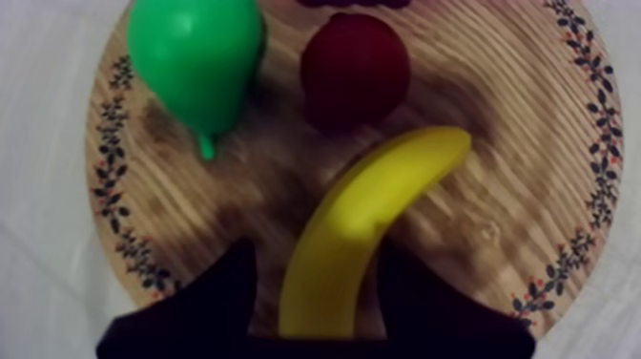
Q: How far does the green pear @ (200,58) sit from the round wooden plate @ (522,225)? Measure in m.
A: 0.170 meters
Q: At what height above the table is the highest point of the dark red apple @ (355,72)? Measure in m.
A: 0.043 meters
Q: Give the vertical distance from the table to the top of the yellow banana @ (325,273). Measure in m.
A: 0.038 meters
